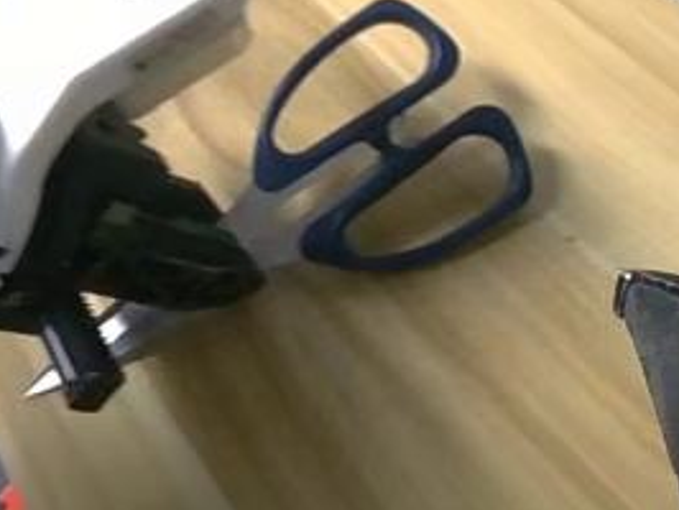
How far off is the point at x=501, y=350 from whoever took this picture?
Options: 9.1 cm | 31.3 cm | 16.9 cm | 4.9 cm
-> 31.3 cm
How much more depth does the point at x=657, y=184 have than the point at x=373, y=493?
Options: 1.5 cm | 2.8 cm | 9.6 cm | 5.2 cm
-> 5.2 cm
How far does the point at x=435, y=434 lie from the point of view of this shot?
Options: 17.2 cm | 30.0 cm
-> 30.0 cm
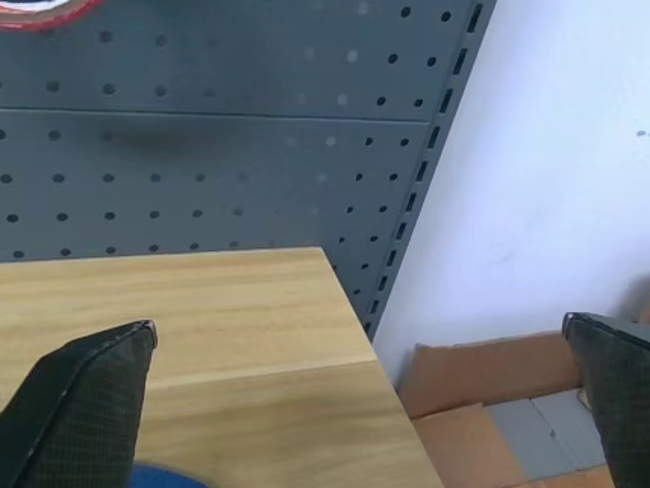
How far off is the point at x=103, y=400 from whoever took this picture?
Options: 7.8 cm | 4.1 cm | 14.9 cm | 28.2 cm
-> 7.8 cm
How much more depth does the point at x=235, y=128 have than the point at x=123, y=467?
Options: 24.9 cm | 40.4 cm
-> 24.9 cm
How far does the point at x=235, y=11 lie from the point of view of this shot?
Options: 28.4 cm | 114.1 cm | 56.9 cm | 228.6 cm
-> 28.4 cm
